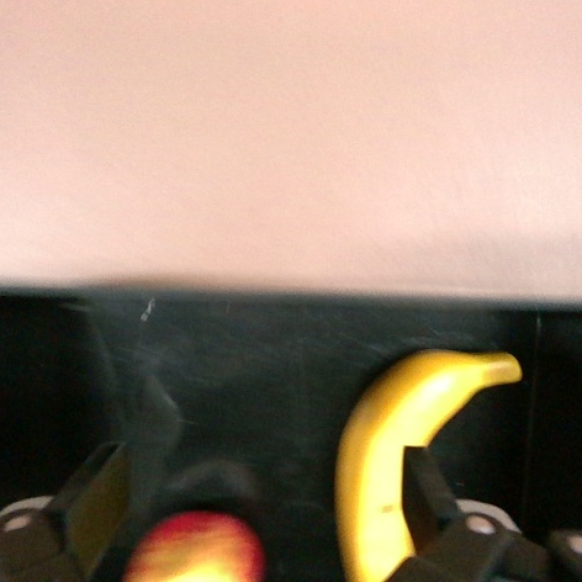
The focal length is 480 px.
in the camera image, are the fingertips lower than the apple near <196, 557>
No.
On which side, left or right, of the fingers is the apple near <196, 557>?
With the gripper as reference, the apple near <196, 557> sits to the left.
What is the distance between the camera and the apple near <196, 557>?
The distance from the camera to the apple near <196, 557> is 9 inches.
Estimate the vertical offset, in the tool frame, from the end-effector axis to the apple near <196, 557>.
The up/down move of the end effector in its own frame that lines it up with the apple near <196, 557> is 3 inches down.
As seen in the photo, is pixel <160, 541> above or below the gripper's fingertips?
In the photo, pixel <160, 541> is below the gripper's fingertips.
